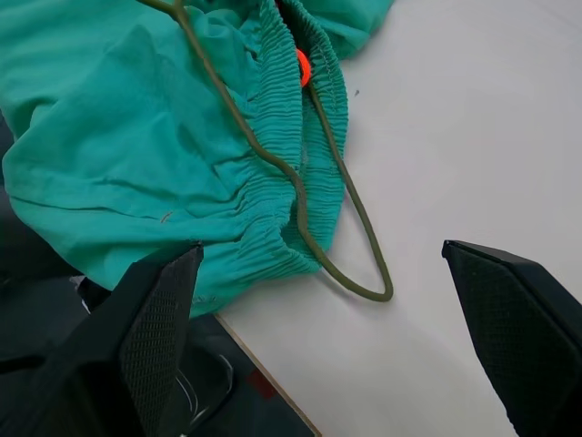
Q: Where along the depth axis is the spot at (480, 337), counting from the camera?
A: 8.5 cm
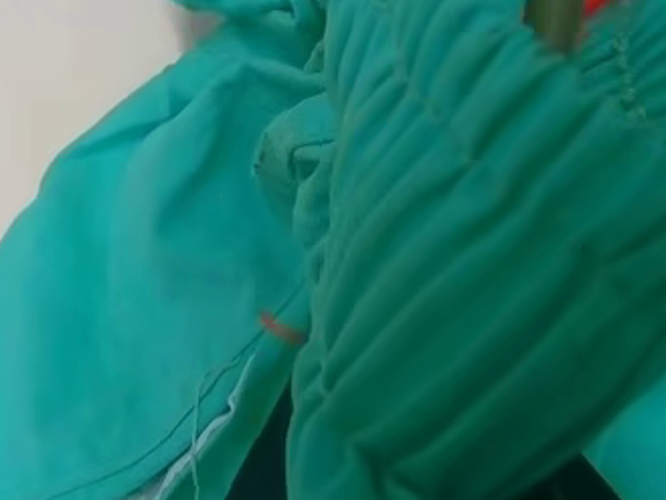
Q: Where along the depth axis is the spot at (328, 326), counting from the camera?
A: 6.3 cm
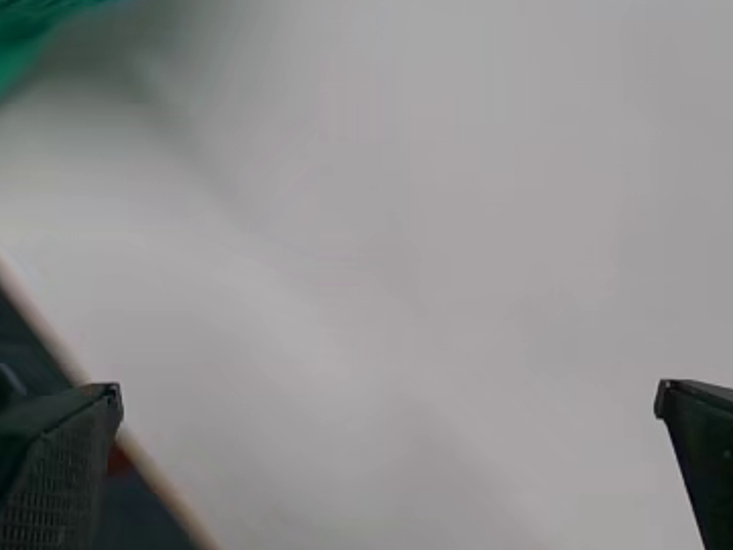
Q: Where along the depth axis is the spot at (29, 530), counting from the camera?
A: 6.9 cm
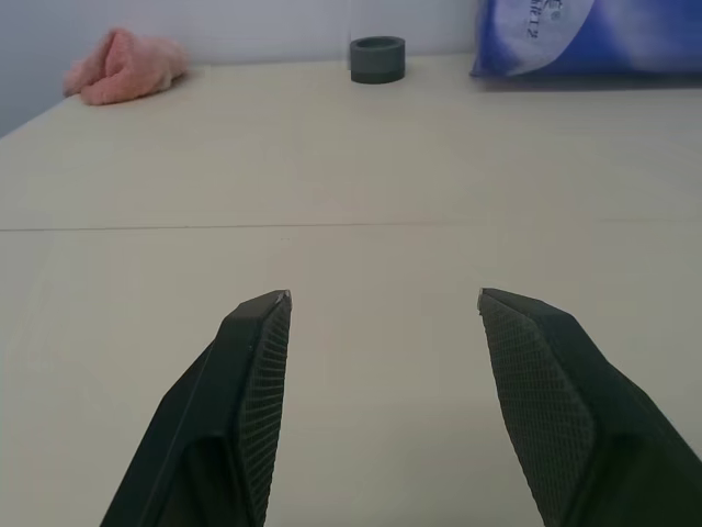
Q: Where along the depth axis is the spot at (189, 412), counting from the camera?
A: 6.3 cm
